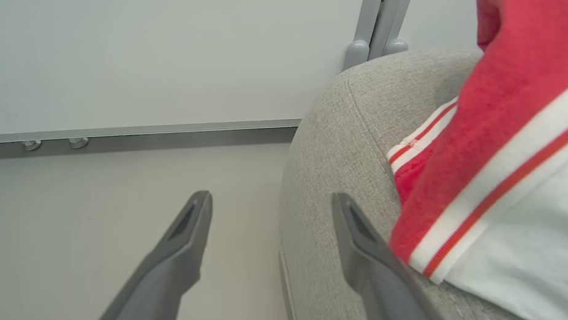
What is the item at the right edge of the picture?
A red and white striped garment
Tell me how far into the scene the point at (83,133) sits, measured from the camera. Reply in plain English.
Roughly 553mm.
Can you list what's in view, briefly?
Gripper fingers, grey upholstered seat, red and white garment, pale panels, floor
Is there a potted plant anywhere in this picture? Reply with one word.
No
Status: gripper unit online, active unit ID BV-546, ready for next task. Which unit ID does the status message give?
The status message gives the unit ID as BV-546.
